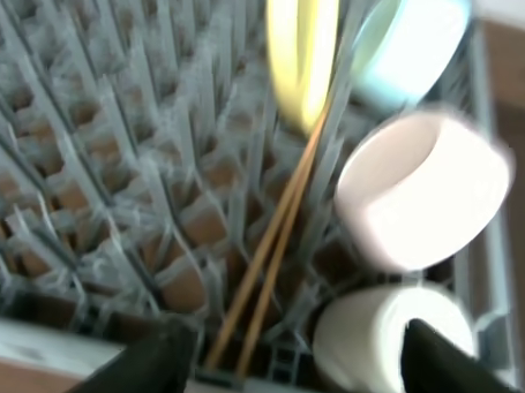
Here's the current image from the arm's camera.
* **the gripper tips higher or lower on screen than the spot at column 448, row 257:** Lower.
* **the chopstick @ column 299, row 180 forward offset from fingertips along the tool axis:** 20 cm.
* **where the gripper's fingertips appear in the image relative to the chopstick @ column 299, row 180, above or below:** Below.
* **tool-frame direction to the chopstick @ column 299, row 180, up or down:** Down.
